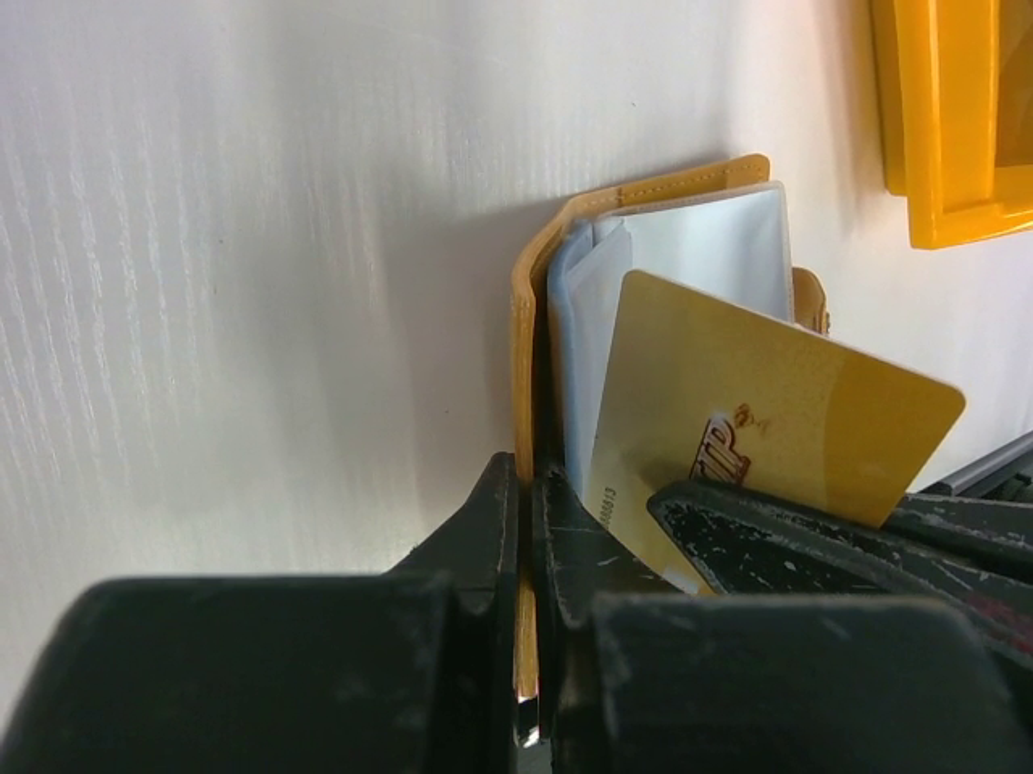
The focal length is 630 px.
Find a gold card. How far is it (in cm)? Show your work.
Location: (727, 394)
Endpoints: (602, 408), (890, 511)
Size in the image = √((890 - 602)² + (511 - 408)²) = 306 px
Actual size ≈ 5.4 cm
Depth = focal length × actual size / size in the image = 630 × 5.4 / 306 = 11.1 cm
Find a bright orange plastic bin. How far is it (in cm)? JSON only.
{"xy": [956, 57], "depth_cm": 20.8}
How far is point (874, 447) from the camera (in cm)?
10.2
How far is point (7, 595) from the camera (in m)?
0.13
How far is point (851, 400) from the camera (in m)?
0.10
